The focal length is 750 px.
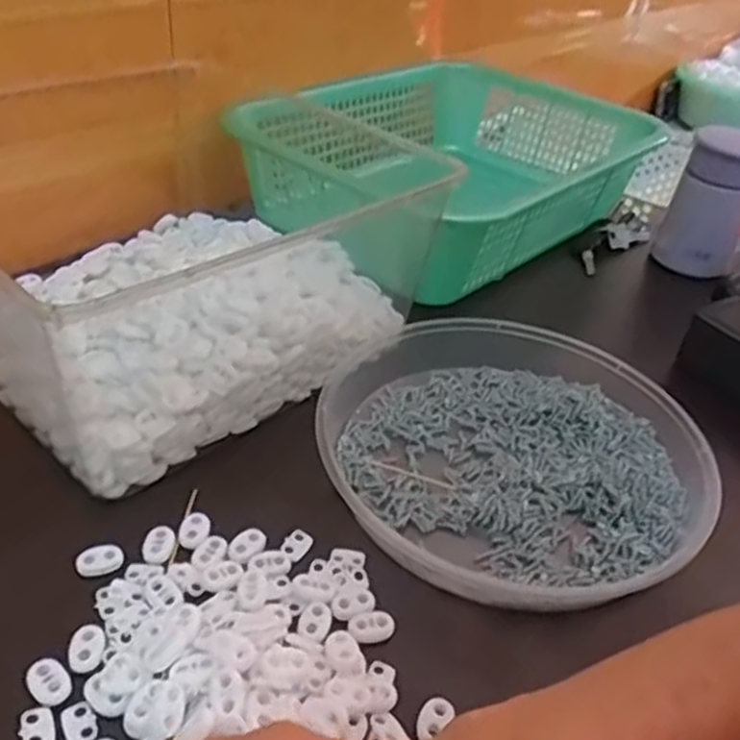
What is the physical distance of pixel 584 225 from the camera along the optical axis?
0.743m

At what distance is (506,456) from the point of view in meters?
0.479

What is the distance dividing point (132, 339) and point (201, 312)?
0.046 m

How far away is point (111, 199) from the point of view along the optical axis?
0.681 meters

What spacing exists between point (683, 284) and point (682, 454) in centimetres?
29.5

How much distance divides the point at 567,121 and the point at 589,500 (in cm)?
54.1

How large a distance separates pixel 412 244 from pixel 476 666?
12.20 inches

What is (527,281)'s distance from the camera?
69.2cm

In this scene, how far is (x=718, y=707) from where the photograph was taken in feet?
0.847

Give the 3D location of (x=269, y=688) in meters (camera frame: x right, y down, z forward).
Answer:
(-0.044, 0.139, 0.327)

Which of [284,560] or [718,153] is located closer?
[284,560]

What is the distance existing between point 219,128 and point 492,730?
0.585 m

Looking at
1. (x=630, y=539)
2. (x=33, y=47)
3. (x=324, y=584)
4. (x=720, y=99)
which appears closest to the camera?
(x=324, y=584)

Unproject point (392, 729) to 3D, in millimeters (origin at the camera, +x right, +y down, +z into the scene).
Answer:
(10, 158, 328)

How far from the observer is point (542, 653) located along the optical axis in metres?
0.371

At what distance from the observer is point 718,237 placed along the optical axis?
0.692 meters

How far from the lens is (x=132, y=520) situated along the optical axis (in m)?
0.414

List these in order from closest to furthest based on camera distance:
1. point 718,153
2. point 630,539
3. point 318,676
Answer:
point 318,676
point 630,539
point 718,153

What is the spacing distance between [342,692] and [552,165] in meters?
0.697

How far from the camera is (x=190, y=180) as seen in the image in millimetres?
708

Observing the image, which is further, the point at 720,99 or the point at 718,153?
the point at 720,99

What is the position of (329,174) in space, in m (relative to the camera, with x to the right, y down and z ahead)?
(-0.032, -0.153, 0.587)

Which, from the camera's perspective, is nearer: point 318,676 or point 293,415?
point 318,676
